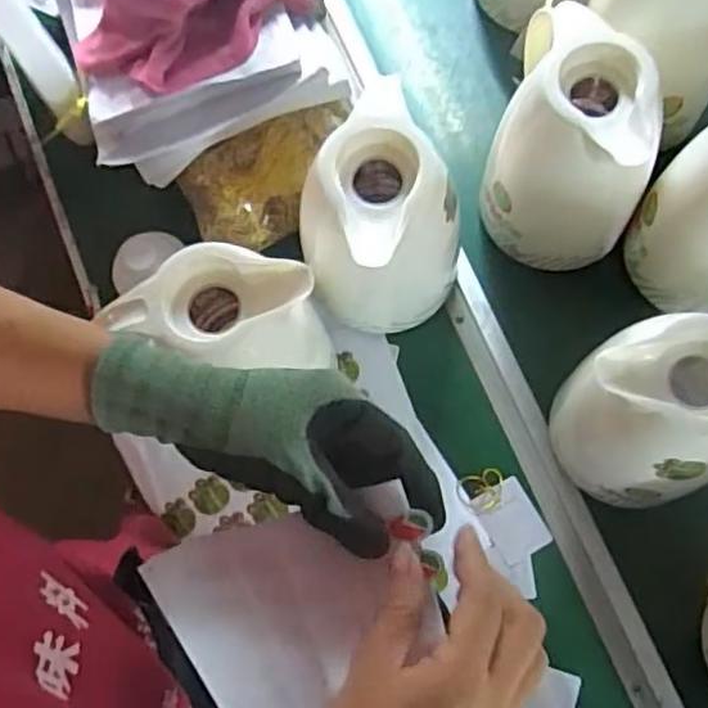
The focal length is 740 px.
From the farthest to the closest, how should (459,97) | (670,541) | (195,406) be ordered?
(670,541) → (459,97) → (195,406)

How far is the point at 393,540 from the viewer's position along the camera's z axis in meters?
0.373

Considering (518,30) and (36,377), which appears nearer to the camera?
(36,377)

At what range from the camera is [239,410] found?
1.205 feet

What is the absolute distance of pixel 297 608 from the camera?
39.0cm

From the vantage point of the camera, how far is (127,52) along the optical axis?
697 mm

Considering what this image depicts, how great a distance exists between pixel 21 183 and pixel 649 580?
52.36 inches

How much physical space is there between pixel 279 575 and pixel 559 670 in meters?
0.373

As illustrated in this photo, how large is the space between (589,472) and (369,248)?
278 millimetres

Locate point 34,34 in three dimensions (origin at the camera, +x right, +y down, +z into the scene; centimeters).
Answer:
(-28.0, -27.8, 68.9)

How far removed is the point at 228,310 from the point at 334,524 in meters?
0.266

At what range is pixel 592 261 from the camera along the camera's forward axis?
2.399 feet

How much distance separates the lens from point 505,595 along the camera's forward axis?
1.123 ft

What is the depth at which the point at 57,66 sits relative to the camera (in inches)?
27.91

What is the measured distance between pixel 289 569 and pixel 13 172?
1.344m

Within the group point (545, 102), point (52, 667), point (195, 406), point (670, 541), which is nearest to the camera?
point (52, 667)

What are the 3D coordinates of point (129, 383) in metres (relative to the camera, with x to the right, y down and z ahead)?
(-0.111, 0.016, 0.371)

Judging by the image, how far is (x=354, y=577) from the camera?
379mm

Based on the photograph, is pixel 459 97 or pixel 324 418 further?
pixel 459 97

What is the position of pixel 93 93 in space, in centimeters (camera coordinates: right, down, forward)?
(-23.2, -23.0, 69.3)

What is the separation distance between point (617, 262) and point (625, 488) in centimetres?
25.1

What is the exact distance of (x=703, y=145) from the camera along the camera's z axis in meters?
0.621

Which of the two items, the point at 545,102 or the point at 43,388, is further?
the point at 545,102
